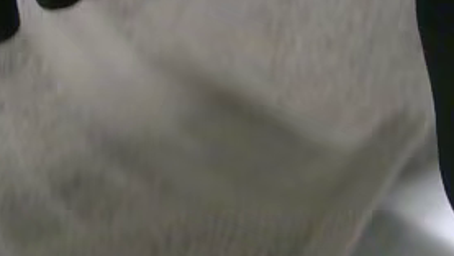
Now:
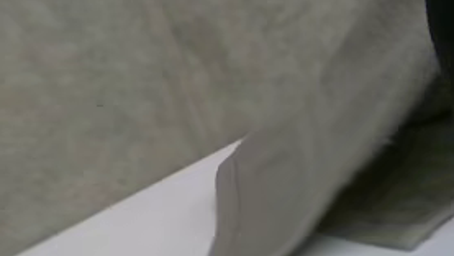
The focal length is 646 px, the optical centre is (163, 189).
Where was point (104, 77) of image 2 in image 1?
out of view
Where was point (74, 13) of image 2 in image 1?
out of view
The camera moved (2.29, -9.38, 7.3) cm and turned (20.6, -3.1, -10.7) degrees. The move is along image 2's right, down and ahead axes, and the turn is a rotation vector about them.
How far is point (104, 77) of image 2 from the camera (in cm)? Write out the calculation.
In image 1: out of view, so can't triangulate
Depth ~ 57.3 cm
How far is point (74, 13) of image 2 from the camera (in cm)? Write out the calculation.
In image 1: out of view, so can't triangulate
Depth ~ 55.3 cm
